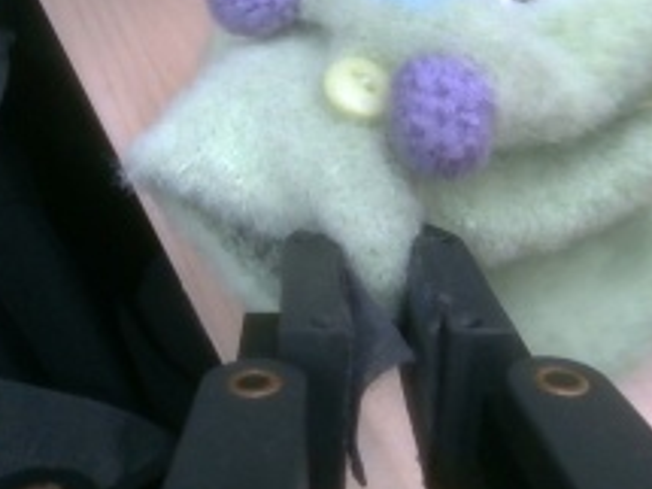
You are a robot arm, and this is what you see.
Question: I need to know which of the surface at <632, 235> and the surface at <586, 171> is farther from the camera.
Answer: surface at <632, 235>

Question: From this vantage point, how far off is the surface at <577, 287>? Report lengths in mm. A rough figure will do. Number only.
Answer: 129

Question: What's the camera depth reading for the surface at <368, 411>? Report lengths in mm. A rough figure will do. Number only.
Answer: 138

Question: Camera-to-surface at <420, 110> range? Report lengths in mm. A rough figure will do. Number only.
Answer: 86

Question: From this vantage point, how far off is the surface at <456, 417>? Report lengths in mm. A rough figure will do. Number only.
Answer: 76

